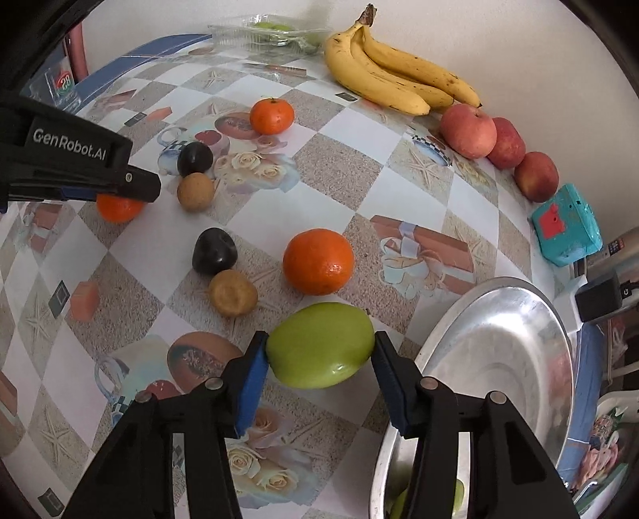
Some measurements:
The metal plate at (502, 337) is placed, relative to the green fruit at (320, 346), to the right in this shot.
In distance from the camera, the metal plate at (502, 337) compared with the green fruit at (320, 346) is farther.
